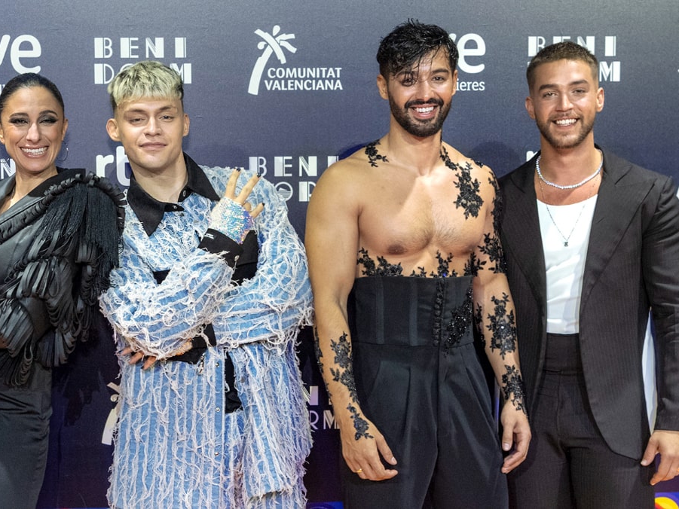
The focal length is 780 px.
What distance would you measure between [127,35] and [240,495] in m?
1.85

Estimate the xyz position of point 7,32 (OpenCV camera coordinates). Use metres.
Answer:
(-1.33, -0.89, 3.06)

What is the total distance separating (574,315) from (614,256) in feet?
0.78

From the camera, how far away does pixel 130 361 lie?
2.43 meters

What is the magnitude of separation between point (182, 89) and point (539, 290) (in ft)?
4.45

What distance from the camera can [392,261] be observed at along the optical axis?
2548 millimetres

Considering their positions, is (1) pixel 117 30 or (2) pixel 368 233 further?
(1) pixel 117 30

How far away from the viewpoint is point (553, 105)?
2.71 metres

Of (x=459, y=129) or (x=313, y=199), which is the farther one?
(x=459, y=129)

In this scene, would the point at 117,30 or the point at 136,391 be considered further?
the point at 117,30

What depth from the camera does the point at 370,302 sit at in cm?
255

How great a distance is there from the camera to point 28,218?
245 cm

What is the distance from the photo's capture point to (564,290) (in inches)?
106

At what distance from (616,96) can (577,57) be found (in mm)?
690

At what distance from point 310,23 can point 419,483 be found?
184 centimetres

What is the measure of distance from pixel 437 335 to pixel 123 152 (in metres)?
1.52

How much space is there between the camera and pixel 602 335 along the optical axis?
2651 millimetres

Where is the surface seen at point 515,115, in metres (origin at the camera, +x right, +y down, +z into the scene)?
(0.73, -0.58, 3.29)

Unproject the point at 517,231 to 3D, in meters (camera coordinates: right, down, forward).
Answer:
(0.61, -0.08, 2.73)

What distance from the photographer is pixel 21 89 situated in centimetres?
253

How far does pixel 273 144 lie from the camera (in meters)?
3.22
